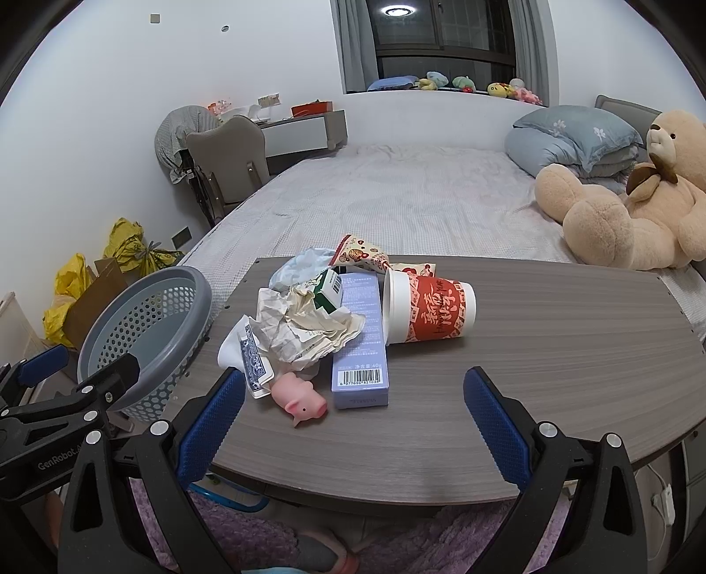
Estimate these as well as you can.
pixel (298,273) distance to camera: 30.2 cm
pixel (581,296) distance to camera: 27.5 cm
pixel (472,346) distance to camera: 24.9 cm
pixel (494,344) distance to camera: 24.7 cm
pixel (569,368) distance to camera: 20.7 cm
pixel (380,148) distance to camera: 144.9 cm
